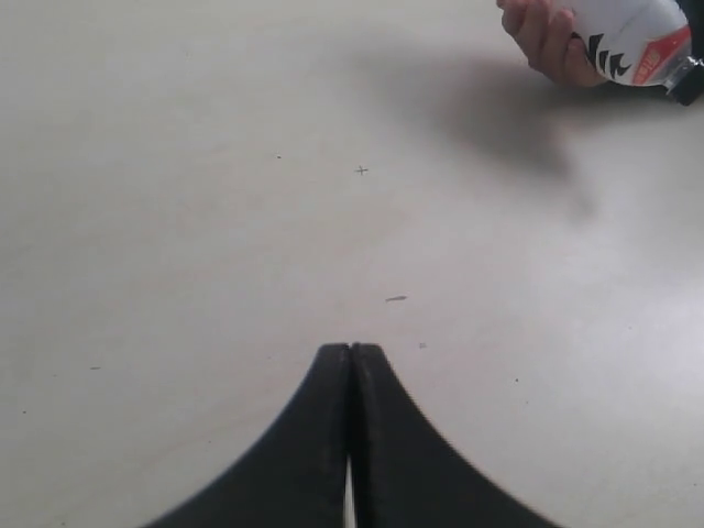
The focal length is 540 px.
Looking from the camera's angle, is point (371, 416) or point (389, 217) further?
point (389, 217)

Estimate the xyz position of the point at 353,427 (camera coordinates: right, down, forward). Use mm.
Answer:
(1, 34, 99)

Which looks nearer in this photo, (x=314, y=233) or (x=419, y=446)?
(x=419, y=446)

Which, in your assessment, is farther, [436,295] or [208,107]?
[208,107]

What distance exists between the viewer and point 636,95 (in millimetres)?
512

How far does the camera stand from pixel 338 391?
9.3cm

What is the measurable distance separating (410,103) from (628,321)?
0.23m

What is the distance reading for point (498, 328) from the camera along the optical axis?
32.4 cm

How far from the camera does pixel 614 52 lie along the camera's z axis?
35.4 cm

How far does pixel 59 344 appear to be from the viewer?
27.2 cm

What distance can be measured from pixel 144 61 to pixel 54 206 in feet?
0.50

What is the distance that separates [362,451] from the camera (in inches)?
3.46

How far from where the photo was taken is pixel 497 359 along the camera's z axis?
0.31 m

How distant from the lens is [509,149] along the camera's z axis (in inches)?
16.95

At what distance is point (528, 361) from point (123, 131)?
0.978ft

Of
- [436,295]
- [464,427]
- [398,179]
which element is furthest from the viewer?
[398,179]

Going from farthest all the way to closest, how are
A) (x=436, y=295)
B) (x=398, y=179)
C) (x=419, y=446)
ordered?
(x=398, y=179) > (x=436, y=295) > (x=419, y=446)

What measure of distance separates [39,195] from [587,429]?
0.34m

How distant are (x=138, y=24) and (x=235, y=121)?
0.14 m

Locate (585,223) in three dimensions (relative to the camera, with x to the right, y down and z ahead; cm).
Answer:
(17.0, -1.1, 39.3)

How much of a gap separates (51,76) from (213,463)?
0.30 meters

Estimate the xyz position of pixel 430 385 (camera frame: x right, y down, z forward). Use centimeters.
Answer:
(4.4, 7.9, 29.4)

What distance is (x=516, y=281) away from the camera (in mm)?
349
